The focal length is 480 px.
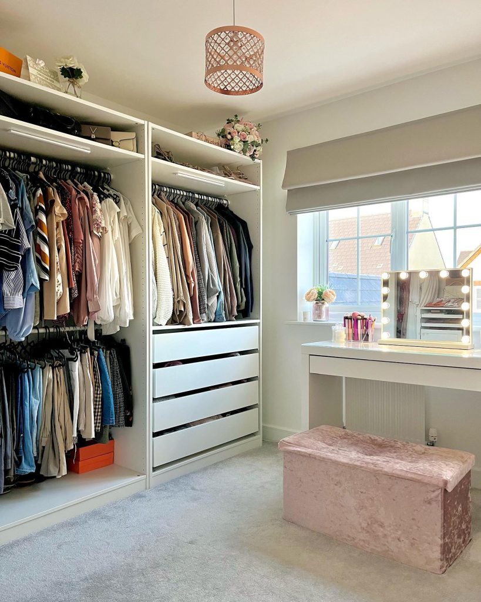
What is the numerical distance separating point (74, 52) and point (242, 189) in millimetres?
1392

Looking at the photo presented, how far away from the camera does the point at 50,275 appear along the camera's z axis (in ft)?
7.88

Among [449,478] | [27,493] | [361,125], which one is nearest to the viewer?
[449,478]

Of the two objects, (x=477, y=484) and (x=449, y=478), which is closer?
(x=449, y=478)

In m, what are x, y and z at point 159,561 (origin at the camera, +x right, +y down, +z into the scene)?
(-0.34, 1.08, 2.02)

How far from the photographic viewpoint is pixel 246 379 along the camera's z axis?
11.8 feet

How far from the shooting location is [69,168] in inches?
108

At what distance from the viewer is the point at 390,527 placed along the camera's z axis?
203 centimetres

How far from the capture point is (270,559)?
2035mm

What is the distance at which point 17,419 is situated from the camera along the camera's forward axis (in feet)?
7.84

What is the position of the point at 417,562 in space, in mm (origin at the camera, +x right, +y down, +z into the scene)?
(715, 1059, 1961)

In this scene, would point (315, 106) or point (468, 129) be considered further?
point (315, 106)

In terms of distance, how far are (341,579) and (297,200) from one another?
8.00ft

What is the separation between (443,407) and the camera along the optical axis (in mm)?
2998

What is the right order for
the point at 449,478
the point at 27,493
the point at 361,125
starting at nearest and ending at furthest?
1. the point at 449,478
2. the point at 27,493
3. the point at 361,125

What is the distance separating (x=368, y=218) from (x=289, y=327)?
3.25 ft

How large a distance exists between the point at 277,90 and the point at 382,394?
83.6 inches

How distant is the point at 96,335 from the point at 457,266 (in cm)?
232

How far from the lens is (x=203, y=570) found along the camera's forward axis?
1945mm

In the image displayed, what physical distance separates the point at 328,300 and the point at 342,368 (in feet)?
2.72

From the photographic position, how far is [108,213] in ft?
8.89

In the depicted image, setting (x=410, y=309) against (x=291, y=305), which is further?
(x=291, y=305)

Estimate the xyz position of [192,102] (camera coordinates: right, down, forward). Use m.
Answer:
(-0.34, -1.39, 3.40)
